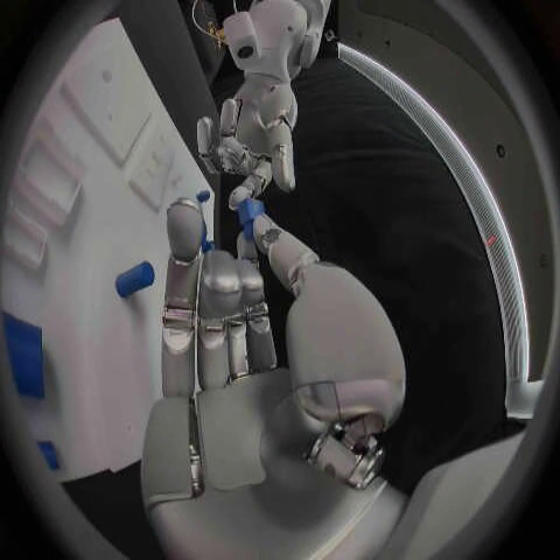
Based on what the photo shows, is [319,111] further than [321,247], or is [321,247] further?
[319,111]

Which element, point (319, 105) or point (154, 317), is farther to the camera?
point (319, 105)

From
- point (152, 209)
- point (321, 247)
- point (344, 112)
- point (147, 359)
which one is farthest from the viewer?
point (344, 112)

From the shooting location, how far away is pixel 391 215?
0.721 meters

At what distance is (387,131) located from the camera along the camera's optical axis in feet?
2.941

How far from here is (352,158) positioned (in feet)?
2.832

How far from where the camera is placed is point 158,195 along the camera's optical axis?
6.69 inches

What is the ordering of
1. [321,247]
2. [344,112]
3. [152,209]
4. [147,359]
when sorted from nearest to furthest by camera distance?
[147,359] < [152,209] < [321,247] < [344,112]

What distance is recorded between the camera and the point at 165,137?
0.603 ft

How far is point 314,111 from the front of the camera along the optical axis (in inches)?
41.75

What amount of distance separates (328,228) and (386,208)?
383 millimetres

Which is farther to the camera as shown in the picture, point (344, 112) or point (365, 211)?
point (344, 112)

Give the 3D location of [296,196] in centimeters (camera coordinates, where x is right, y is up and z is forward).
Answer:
(11.7, 37.6, 84.8)

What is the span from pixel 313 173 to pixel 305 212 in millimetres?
257

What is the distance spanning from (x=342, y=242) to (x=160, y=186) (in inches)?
29.45

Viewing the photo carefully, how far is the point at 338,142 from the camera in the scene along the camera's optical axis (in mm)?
917

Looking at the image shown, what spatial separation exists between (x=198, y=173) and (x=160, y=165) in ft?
0.475

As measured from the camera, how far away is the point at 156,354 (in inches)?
5.19

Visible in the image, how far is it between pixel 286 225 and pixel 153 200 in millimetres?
702

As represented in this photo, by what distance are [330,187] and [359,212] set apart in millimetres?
209

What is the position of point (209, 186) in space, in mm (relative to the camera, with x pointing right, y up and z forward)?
(-173, 192, 358)

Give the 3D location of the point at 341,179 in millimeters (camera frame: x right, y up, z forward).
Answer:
(391, 483, 832)

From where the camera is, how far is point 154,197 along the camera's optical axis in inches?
6.40
